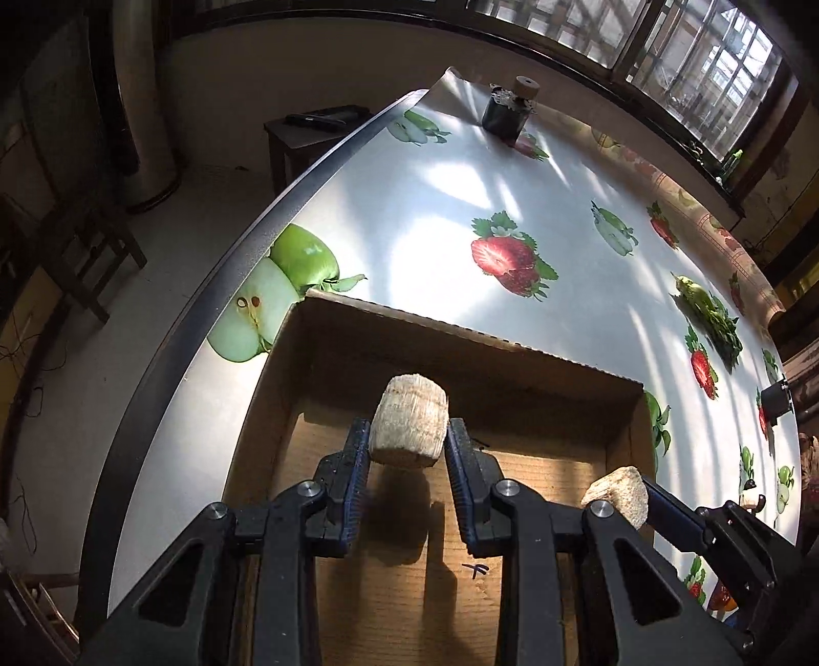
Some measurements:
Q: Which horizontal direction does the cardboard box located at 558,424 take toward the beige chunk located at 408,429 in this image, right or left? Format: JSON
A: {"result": "left"}
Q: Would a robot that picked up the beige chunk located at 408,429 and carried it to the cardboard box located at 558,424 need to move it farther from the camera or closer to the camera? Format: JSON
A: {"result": "farther"}
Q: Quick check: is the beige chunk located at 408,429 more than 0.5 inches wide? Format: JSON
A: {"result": true}
